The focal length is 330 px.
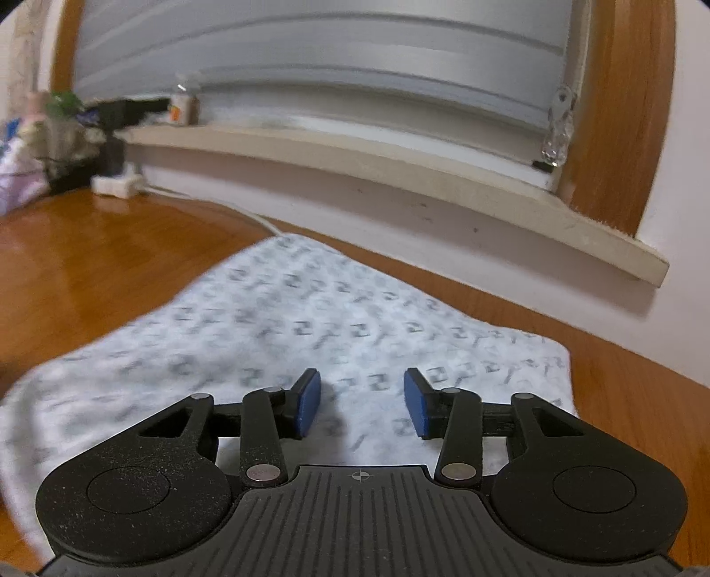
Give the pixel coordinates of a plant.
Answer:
(66, 102)

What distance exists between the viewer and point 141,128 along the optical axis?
0.371 metres

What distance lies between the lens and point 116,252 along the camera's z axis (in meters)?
0.278

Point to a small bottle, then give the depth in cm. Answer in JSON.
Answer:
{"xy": [184, 104], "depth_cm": 37.8}

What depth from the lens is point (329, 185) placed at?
0.353m

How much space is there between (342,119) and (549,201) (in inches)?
11.32

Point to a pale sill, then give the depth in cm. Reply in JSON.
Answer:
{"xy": [399, 177], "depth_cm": 28.0}

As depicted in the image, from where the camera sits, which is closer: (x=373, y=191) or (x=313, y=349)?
(x=313, y=349)

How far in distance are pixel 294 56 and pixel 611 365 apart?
0.530 m

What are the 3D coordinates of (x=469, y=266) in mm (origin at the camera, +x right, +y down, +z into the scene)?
(111, -40, 330)

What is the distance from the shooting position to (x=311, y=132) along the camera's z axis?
0.376 m

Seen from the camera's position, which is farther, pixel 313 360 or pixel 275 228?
pixel 275 228

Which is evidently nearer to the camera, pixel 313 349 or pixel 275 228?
pixel 313 349

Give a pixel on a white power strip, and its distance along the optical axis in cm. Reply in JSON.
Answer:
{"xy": [118, 184], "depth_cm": 40.2}

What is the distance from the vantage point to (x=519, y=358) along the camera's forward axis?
0.589 ft

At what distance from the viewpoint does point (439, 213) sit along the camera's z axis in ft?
1.051

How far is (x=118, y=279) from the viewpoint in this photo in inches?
9.43

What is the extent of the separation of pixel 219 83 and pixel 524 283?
52.3 centimetres

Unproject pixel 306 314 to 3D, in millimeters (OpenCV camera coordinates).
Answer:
(-28, 5, 164)

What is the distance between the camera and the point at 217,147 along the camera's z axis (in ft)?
1.106

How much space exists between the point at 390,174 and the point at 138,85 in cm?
62.7
